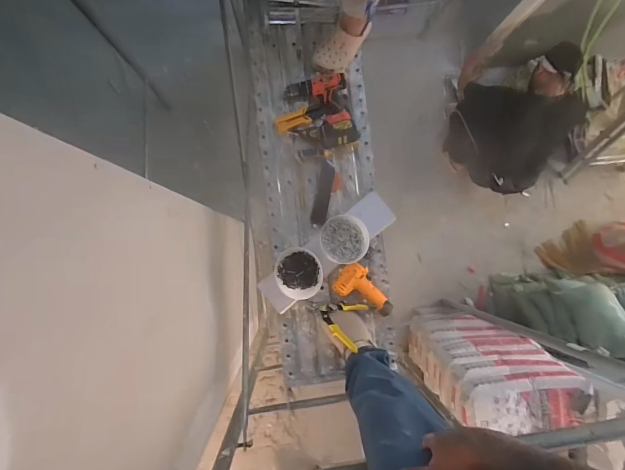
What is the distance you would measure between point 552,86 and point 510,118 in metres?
0.29

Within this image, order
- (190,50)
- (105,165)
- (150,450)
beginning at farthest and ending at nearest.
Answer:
(190,50) > (150,450) > (105,165)

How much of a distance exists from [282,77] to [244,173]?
1.800 feet

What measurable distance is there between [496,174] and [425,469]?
201.5cm

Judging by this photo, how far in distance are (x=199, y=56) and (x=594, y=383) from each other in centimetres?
265.4

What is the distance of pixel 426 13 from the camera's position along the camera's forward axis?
2.39 m

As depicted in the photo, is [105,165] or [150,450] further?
[150,450]

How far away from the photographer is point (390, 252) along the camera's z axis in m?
2.61

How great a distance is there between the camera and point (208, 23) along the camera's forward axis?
2206mm

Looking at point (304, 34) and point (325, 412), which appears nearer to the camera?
point (304, 34)

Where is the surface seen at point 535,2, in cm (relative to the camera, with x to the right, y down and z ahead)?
(120.6, -125.8, 200.9)

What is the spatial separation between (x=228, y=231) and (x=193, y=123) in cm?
127.5

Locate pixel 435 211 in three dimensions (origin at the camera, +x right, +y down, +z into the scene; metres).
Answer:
(0.837, -0.159, 2.519)

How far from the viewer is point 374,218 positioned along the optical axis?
1.24 metres

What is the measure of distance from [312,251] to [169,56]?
186.0 cm

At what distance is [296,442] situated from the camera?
2451 mm

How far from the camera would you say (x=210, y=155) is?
7.888 feet

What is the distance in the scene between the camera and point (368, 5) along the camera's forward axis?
108.5 centimetres

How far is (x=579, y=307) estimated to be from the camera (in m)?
1.90

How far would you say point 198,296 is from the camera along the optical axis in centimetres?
98.4

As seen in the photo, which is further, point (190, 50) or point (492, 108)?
point (190, 50)

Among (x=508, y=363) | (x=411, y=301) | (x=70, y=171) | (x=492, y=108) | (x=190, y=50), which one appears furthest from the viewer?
(x=411, y=301)

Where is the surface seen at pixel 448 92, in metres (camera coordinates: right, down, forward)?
(0.940, -0.983, 2.568)
